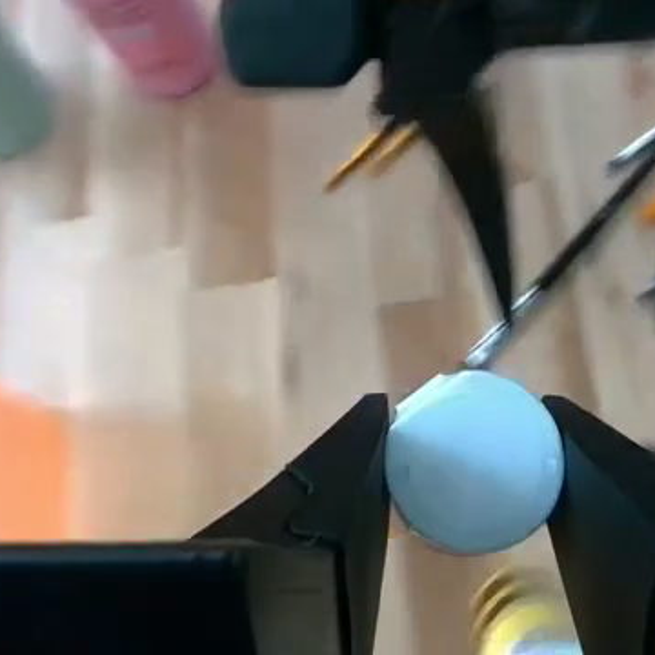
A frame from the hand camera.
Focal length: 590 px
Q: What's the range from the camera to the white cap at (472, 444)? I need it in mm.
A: Approximately 88 millimetres.
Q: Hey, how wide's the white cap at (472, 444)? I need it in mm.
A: Around 27 millimetres, I'd say.
